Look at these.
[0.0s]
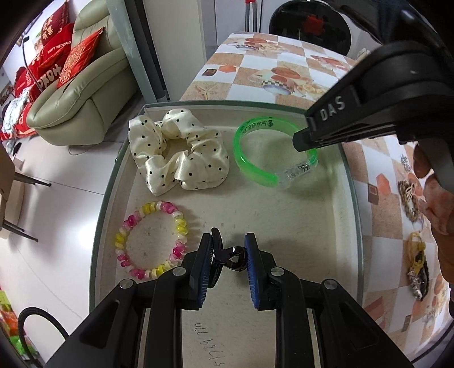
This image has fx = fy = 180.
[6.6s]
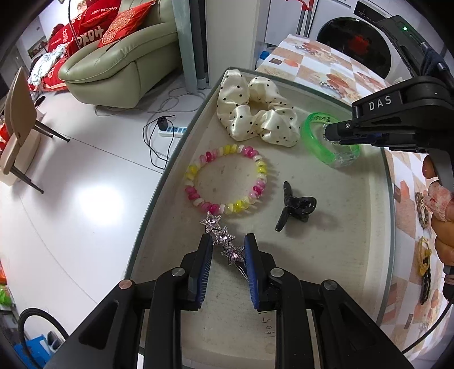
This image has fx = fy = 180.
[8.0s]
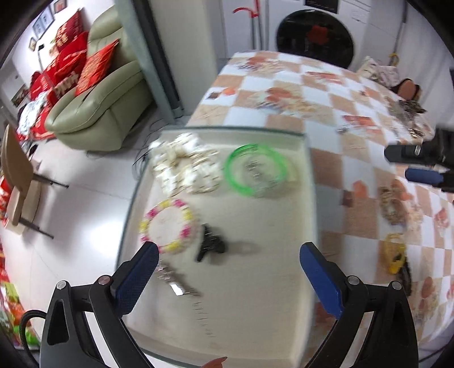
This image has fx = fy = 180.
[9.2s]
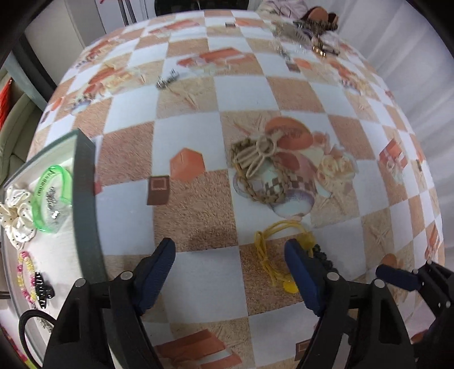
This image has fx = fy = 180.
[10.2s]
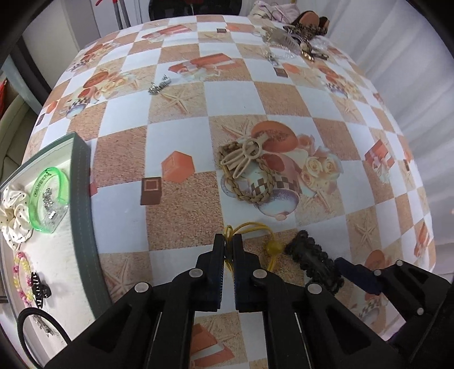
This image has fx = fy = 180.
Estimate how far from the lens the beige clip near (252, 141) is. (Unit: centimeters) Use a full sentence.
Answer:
The range from the camera to the beige clip near (252, 141) is 16.0 cm.
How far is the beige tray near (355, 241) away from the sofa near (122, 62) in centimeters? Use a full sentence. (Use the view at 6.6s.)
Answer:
The distance separating the beige tray near (355, 241) and the sofa near (122, 62) is roughly 89.9 cm.
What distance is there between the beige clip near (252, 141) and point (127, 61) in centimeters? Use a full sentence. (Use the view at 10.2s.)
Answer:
Taking depth into account, the beige clip near (252, 141) and point (127, 61) are 26.6 cm apart.
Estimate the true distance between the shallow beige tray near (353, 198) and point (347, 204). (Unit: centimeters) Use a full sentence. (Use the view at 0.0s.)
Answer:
The shallow beige tray near (353, 198) and point (347, 204) are 0.8 cm apart.
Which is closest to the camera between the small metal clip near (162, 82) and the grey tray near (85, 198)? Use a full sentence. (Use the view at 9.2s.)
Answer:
Between the small metal clip near (162, 82) and the grey tray near (85, 198), the lens is nearest to the grey tray.
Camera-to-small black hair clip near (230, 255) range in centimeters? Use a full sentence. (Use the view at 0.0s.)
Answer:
From where the picture was taken, the small black hair clip near (230, 255) is about 11.3 cm away.
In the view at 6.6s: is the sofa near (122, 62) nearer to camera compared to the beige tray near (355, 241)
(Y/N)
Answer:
N
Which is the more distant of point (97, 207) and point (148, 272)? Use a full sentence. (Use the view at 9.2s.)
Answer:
When point (97, 207) and point (148, 272) are compared by camera distance, the farther is point (97, 207).
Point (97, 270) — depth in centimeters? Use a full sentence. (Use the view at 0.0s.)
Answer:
The distance from the camera to point (97, 270) is 10.1 cm.
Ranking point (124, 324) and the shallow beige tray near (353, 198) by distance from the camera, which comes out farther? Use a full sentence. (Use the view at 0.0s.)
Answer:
Checking point (124, 324) against the shallow beige tray near (353, 198), the farther from the camera turns out to be the shallow beige tray near (353, 198).
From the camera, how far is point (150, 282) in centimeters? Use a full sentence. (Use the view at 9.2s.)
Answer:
In camera coordinates, point (150, 282) has a depth of 7.2 cm.
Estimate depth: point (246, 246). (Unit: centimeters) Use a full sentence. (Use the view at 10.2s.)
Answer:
Judging by eye, point (246, 246) is 14.2 cm from the camera.
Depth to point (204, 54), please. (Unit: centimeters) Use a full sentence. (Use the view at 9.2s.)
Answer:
Along the camera's viewing axis, point (204, 54) is 19.3 cm out.
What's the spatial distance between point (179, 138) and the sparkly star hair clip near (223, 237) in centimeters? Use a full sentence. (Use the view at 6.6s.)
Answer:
Measured point to point, point (179, 138) and the sparkly star hair clip near (223, 237) are 83.0 cm apart.
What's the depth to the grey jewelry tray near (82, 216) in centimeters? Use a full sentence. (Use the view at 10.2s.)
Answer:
Seen from the camera, the grey jewelry tray near (82, 216) lies at a depth of 11.4 cm.
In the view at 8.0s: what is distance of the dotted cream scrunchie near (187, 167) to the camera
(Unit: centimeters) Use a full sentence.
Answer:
The dotted cream scrunchie near (187, 167) is at a depth of 21.0 cm.
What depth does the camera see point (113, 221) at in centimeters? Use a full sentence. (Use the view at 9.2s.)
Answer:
Along the camera's viewing axis, point (113, 221) is 13.0 cm out.
